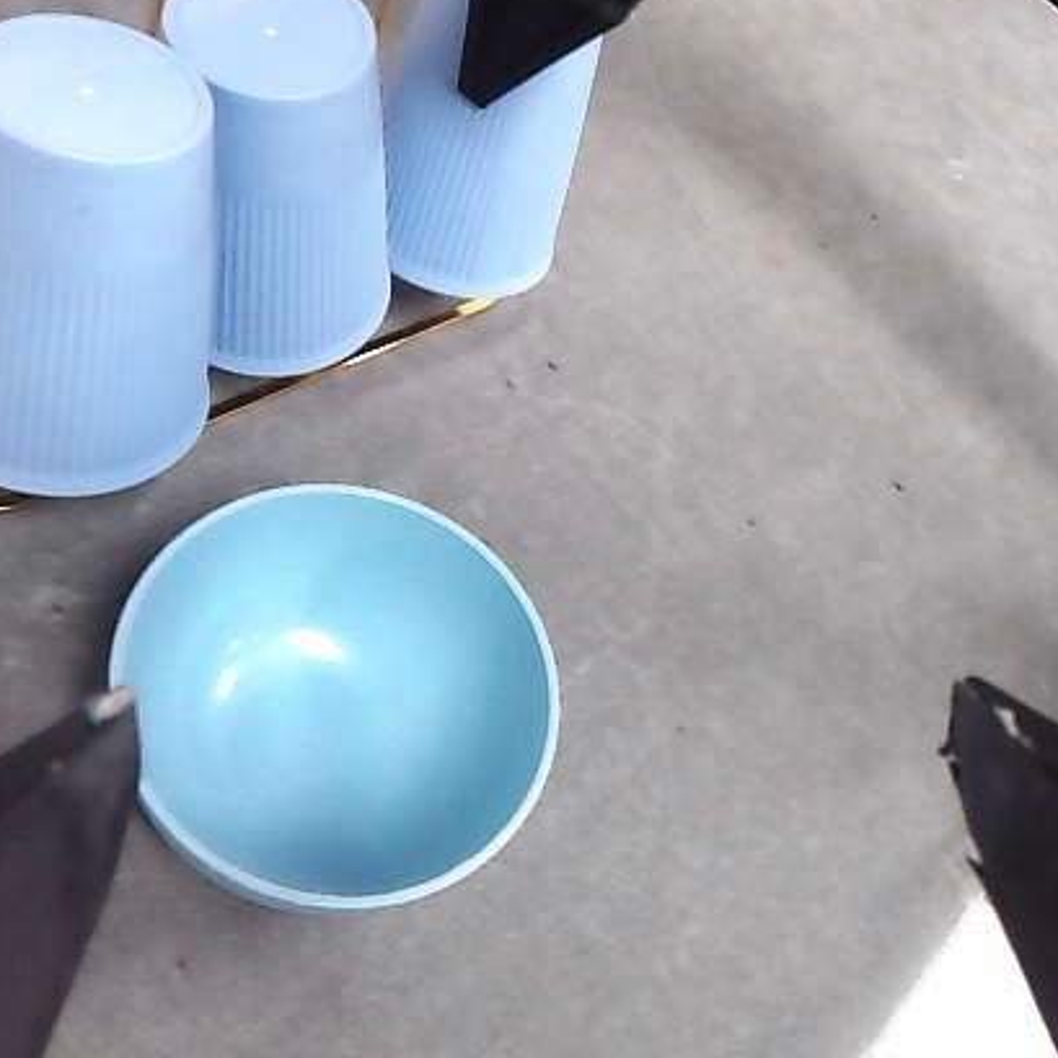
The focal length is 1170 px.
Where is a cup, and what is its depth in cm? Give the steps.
Position in the image: (53, 373)
Edge pixels: (39, 493), (113, 23)
Apparent span = √((113 − 39)² + (493 − 23)²) = 476 px
Physical span ≈ 12.6 cm
Distance = focal length × physical span ÷ apparent span = 1170 × 12.6 ÷ 476 = 31.0 cm
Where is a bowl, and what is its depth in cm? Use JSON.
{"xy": [334, 658], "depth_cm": 36.4}
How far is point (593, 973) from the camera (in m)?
0.350
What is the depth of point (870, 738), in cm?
43.7
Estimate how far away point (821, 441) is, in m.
0.522
